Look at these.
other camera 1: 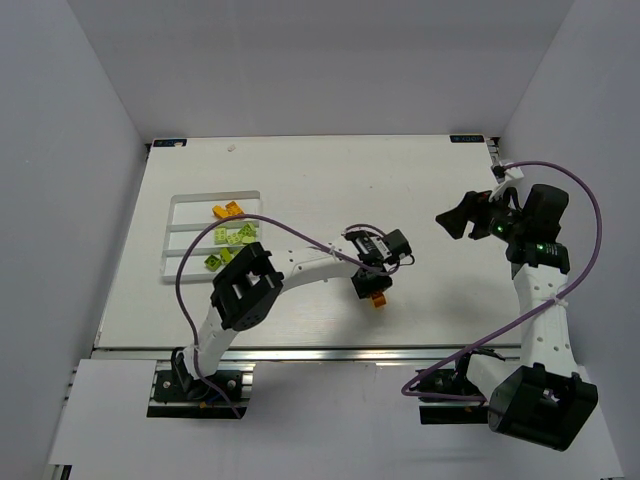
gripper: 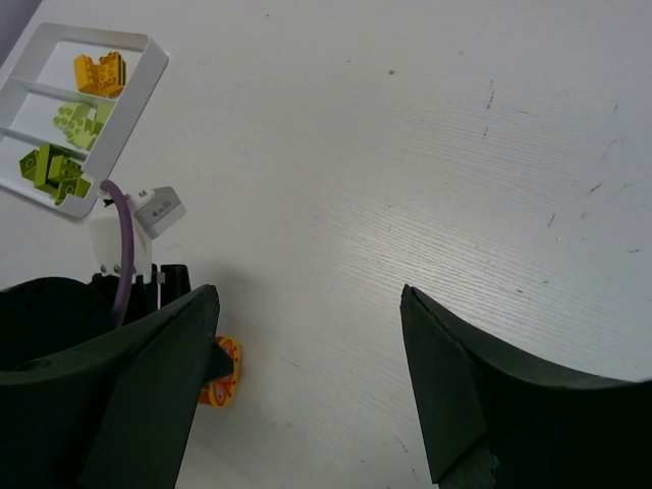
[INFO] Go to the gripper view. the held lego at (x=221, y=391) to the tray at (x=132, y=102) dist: 40.5 centimeters.
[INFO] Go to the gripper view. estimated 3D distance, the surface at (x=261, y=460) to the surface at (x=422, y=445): 14.7 centimeters.
